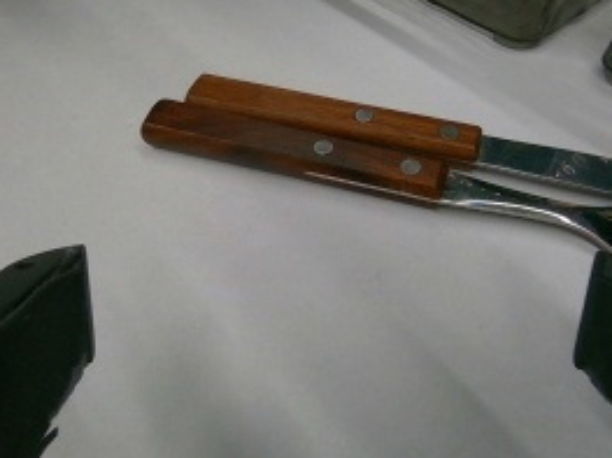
- what is distance of the spot at pixel (117,184) to the camera
A rough figure will do.
- 6in.
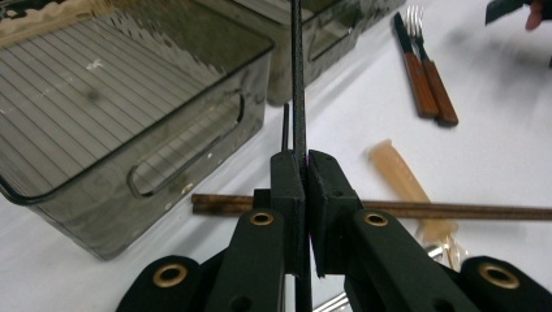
- what is distance of the spot at pixel (517,243) to the camera
A rough figure will do.
- 8in.
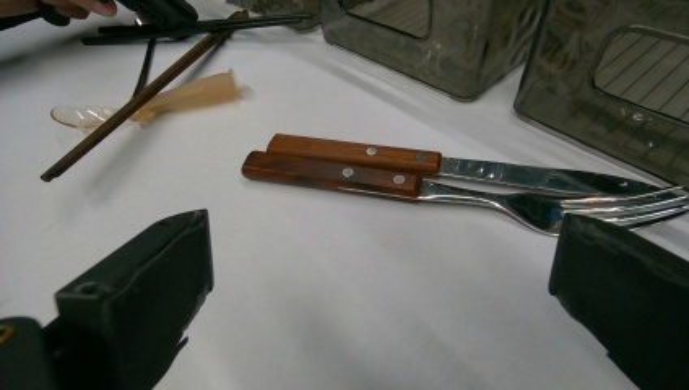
- what is distance of the spot at pixel (18,221) to the camera
A rough figure will do.
- 8in.
